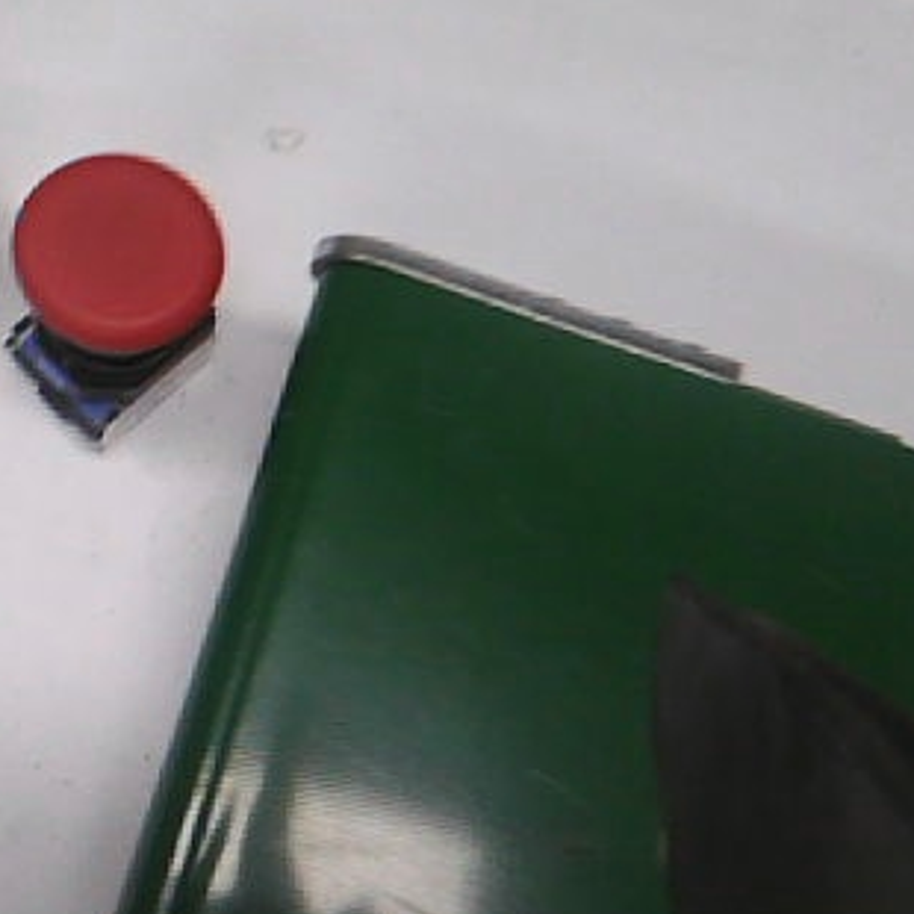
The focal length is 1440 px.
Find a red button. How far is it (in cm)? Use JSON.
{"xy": [119, 255], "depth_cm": 26.0}
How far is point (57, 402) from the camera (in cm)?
31.0
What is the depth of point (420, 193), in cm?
35.1
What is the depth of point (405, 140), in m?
0.355
